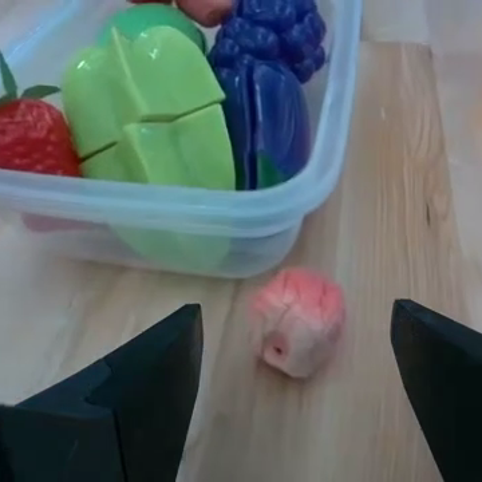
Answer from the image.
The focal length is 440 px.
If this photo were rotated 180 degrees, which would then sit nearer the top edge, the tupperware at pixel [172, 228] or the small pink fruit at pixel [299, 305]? the small pink fruit
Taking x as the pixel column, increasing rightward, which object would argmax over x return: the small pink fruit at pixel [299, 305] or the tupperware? the small pink fruit
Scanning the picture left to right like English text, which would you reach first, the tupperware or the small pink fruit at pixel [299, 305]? the tupperware
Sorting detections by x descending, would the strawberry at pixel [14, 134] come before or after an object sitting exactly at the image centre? after
